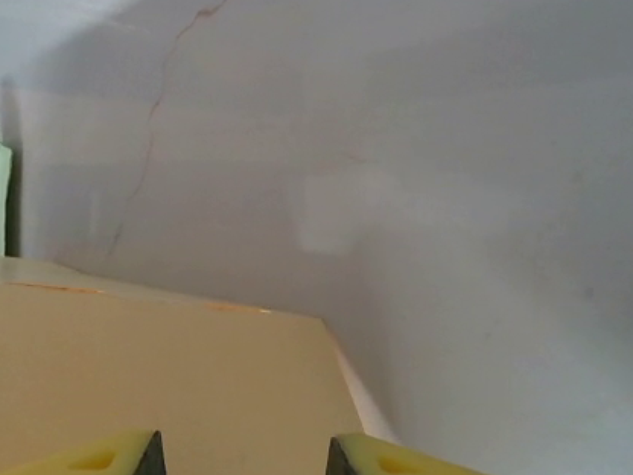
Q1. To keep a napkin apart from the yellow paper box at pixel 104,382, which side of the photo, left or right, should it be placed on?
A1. right

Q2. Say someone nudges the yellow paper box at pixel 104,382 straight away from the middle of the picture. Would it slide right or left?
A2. left

